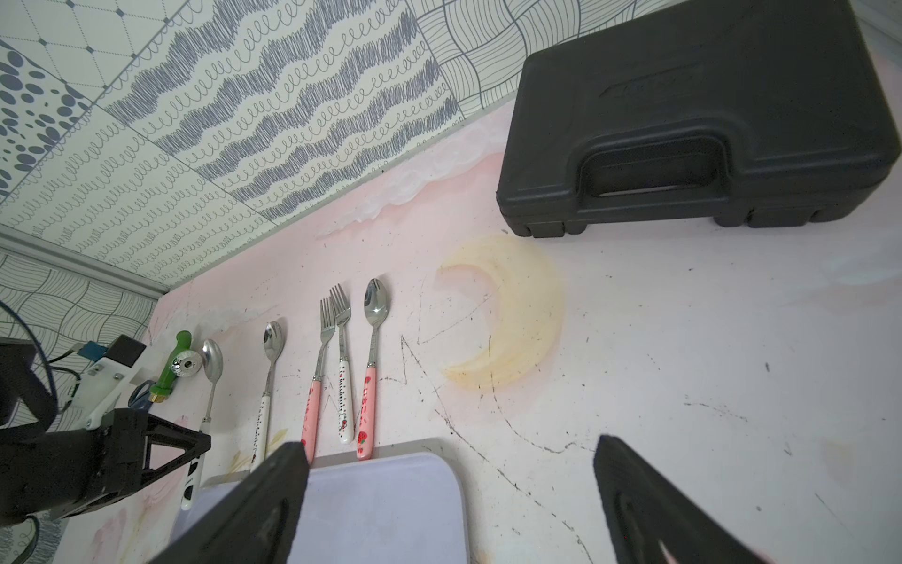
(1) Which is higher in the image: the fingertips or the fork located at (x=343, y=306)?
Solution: the fork located at (x=343, y=306)
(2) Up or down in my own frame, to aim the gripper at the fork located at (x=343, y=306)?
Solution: down
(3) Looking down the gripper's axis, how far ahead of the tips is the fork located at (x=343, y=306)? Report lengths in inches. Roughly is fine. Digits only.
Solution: 11
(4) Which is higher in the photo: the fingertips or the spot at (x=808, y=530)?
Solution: the fingertips
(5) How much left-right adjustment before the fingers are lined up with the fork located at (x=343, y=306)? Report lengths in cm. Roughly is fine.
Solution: left by 14
